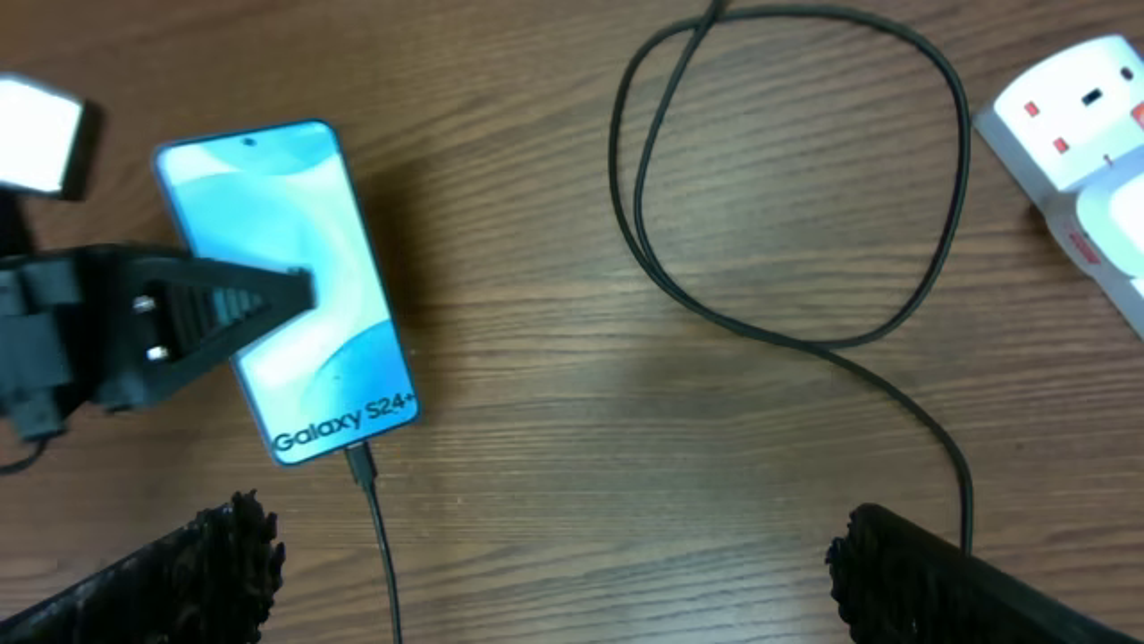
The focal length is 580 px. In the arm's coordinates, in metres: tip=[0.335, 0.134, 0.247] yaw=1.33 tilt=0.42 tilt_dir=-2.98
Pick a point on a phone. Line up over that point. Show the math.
Phone: at (256, 185)
Spot straight below the gripper: (642, 360)
Gap right in the image ≈ -0.170 m
Gap up in the image ≈ 0.088 m
Image right, in the arm's axes = (cos(yaw), sin(yaw)) = (cos(1.33), sin(1.33)) = (0.238, 0.971)
Image up, in the arm's axes = (-sin(yaw), cos(yaw)) = (-0.971, 0.238)
Move = gap right * image right + gap up * image up = -0.170 * (0.238, 0.971) + 0.088 * (-0.971, 0.238) = (-0.126, -0.144) m
Target = tip + move = (0.335, 0.134) + (-0.126, -0.144) = (0.209, -0.010) m
Distance to move = sqrt((-0.126)^2 + (-0.144)^2) = 0.191 m
Lined up already (within 0.02 m)? 0.191 >= 0.02, so no
